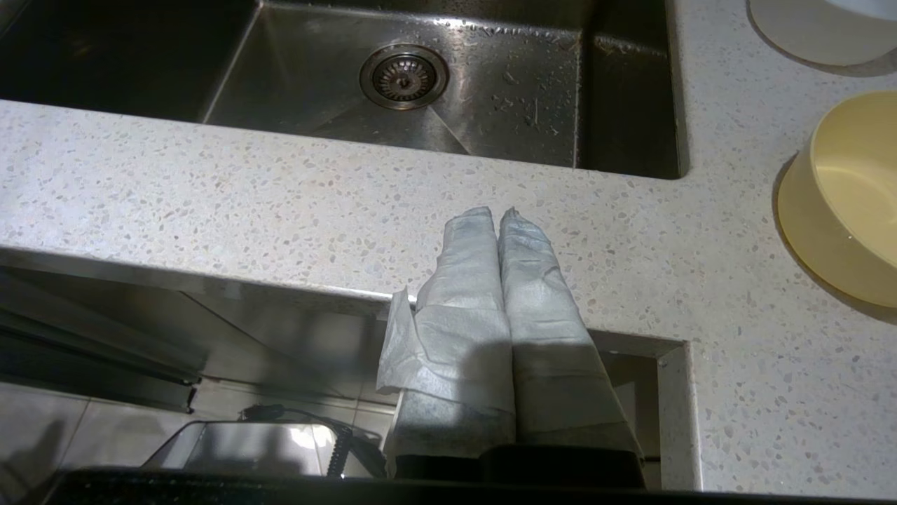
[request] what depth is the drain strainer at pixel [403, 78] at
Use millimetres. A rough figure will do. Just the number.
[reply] 637
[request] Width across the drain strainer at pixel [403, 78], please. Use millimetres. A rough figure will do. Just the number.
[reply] 122
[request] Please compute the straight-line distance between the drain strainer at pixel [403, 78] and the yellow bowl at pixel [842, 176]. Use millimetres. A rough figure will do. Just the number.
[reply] 513
